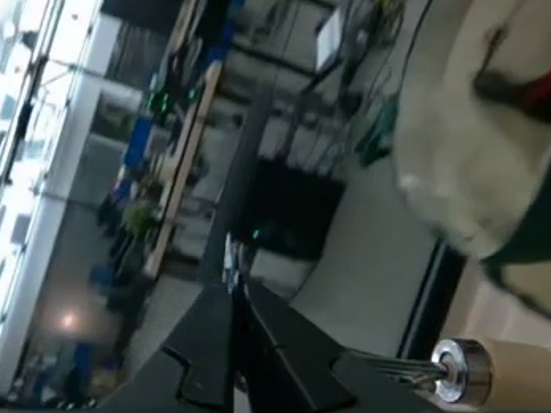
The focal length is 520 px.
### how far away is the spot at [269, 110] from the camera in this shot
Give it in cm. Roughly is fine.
Maybe 297 centimeters.

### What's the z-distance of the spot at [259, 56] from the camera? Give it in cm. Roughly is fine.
Approximately 320 centimeters.

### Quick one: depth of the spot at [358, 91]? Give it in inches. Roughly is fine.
About 116 inches from the camera.

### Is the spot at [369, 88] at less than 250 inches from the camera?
Yep.

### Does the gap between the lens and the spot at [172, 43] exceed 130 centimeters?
Yep.

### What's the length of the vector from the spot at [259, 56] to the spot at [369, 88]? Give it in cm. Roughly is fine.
About 75 centimeters, straight-line.

